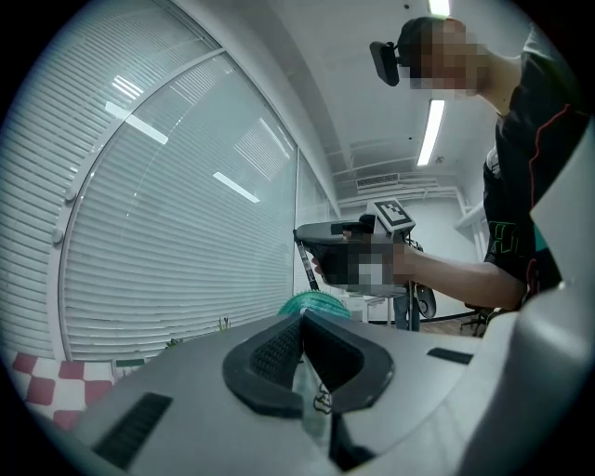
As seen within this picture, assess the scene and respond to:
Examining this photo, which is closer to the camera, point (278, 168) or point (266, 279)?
point (266, 279)

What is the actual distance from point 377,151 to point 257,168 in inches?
99.66

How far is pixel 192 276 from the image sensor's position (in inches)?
15.62

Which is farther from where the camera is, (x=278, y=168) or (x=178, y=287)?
(x=278, y=168)

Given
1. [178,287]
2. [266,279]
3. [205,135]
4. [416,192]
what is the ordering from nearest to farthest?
[178,287] → [205,135] → [266,279] → [416,192]

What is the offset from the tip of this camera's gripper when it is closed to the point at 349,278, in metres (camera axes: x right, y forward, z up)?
(0.069, 0.097, -0.007)

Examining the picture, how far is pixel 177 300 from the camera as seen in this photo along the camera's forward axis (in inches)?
13.23

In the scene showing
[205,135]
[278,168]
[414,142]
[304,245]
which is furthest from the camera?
[414,142]

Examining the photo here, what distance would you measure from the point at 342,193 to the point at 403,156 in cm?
151.3

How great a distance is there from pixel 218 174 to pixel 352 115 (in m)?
2.240

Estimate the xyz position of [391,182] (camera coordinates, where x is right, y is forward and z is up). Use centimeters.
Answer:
(182.9, 238.6, 113.1)

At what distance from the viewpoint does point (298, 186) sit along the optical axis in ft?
3.950

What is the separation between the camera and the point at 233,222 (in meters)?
0.575

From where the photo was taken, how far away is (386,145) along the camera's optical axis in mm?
2015

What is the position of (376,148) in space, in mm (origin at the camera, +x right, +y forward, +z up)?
(1392, 2111, 1667)

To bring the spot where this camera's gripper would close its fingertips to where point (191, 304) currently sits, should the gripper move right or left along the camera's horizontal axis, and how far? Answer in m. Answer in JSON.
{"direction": "left", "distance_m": 0.367}

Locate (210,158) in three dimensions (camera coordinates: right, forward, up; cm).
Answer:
(-36.3, 47.1, 33.2)

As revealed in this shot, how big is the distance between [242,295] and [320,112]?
98.15 inches

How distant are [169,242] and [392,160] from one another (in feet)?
10.826

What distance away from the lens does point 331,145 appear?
2222 millimetres

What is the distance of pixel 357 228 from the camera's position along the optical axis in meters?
0.203

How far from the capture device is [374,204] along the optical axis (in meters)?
0.203

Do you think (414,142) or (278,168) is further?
(414,142)

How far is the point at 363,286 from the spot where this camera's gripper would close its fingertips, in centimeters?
10.3

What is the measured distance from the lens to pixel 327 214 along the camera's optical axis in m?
2.132

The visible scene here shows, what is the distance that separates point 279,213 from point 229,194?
0.381 m

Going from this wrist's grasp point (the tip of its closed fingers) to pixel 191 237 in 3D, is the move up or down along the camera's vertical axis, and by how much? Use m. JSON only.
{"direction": "up", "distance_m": 0.060}
